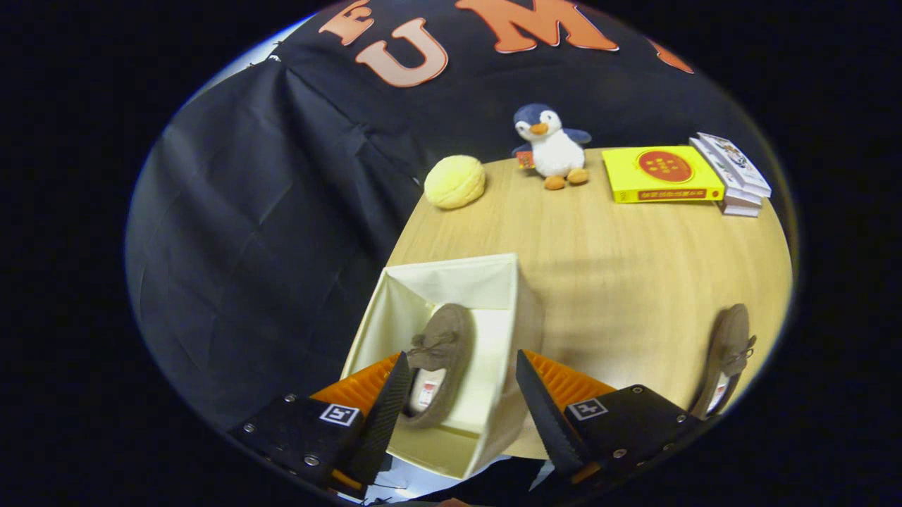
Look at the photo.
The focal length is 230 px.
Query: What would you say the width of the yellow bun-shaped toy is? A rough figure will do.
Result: Just about 6 inches.
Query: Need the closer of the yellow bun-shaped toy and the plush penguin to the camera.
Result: The plush penguin is in front.
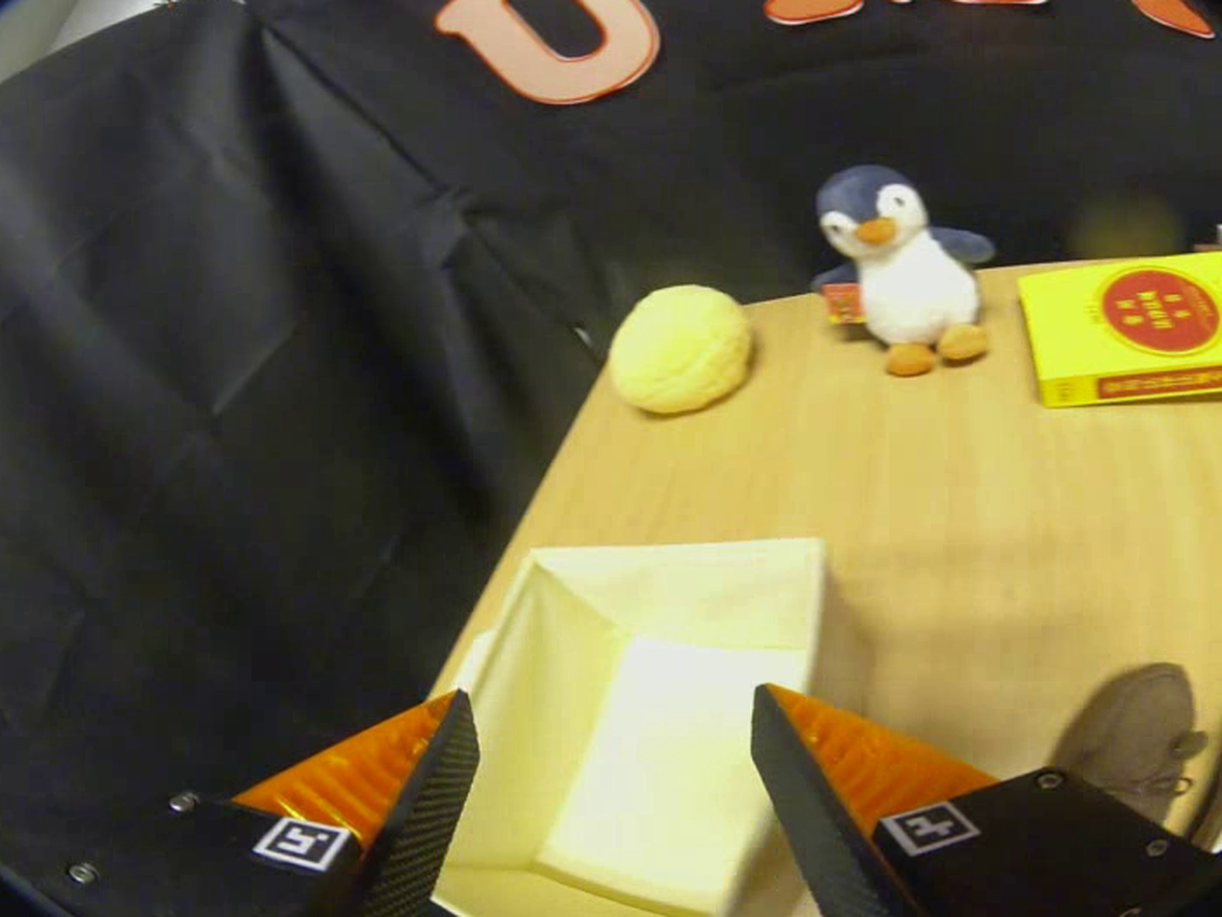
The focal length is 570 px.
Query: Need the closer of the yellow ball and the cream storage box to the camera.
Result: The cream storage box is in front.
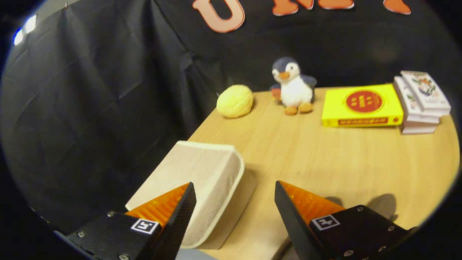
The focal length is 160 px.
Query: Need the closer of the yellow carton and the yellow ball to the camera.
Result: The yellow carton is in front.
